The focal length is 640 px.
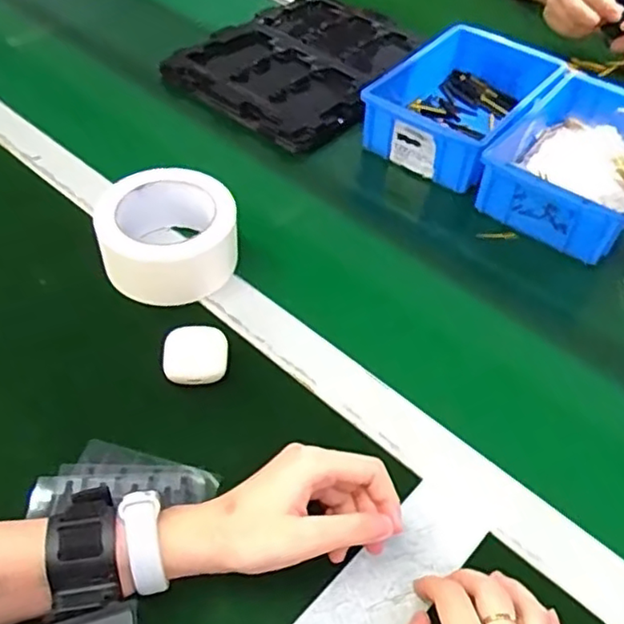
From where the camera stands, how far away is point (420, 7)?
0.969 metres

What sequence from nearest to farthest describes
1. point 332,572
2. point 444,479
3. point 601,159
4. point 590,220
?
point 332,572
point 444,479
point 590,220
point 601,159

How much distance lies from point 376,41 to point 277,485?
1.967ft

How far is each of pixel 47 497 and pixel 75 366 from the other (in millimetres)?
109

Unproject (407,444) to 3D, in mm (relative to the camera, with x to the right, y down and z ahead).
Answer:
(66, 92, 446)

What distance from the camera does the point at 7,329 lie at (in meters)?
0.501

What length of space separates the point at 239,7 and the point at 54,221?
56.7 centimetres

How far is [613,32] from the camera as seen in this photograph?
0.762m

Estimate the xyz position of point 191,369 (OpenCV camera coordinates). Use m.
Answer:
(-0.087, 0.042, 0.459)

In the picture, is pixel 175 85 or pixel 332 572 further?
pixel 175 85

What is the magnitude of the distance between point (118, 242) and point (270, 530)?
260mm

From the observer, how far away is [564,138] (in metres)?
0.656

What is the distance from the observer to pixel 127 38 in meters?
0.970

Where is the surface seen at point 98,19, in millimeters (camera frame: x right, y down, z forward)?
(-312, -427, 948)

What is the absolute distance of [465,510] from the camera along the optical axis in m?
0.416

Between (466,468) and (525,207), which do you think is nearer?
(466,468)

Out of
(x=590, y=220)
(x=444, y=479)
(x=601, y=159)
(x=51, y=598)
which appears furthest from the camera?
(x=601, y=159)

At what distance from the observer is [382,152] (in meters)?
0.659

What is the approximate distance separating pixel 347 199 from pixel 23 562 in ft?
1.750

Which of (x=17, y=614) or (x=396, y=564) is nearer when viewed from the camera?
(x=17, y=614)

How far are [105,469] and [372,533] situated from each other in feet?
0.603

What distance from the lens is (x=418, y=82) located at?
0.699 metres

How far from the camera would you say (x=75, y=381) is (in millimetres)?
479
